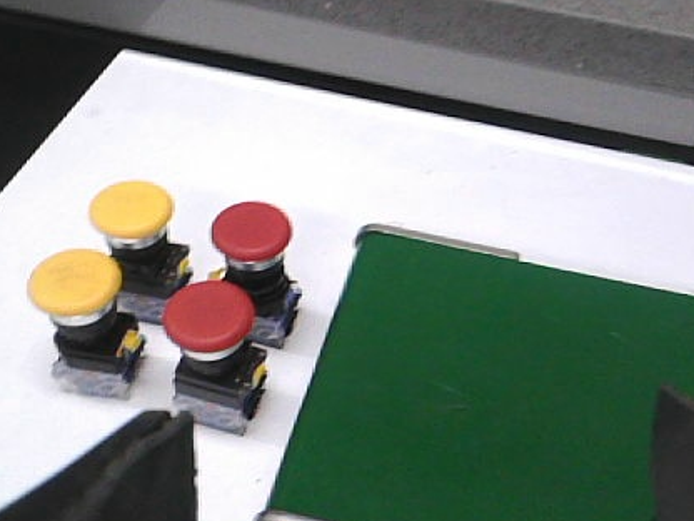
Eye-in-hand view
Say the depth of the red button at (207, 318).
(A) 14 inches
(B) 24 inches
(C) 42 inches
(A) 14 inches
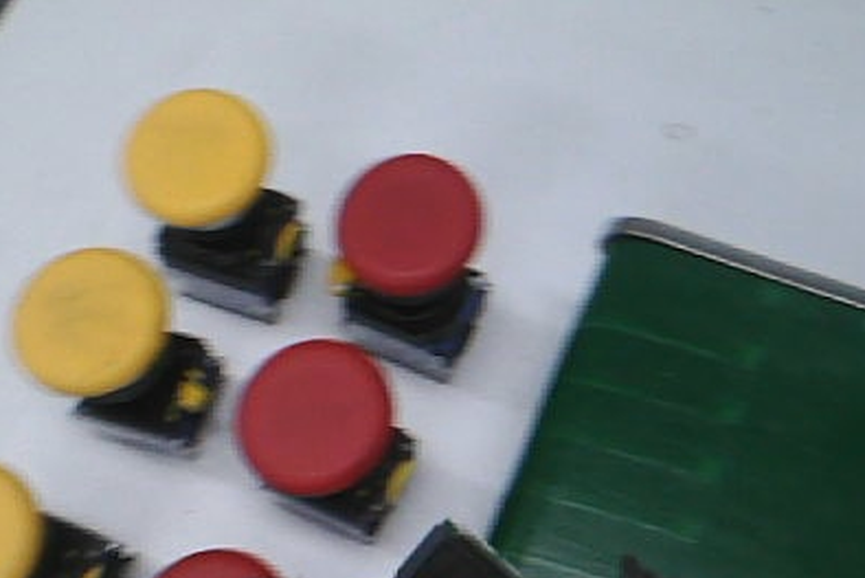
Say the depth of the red button at (411, 214).
(A) 5 inches
(B) 11 inches
(C) 7 inches
(D) 3 inches
(B) 11 inches
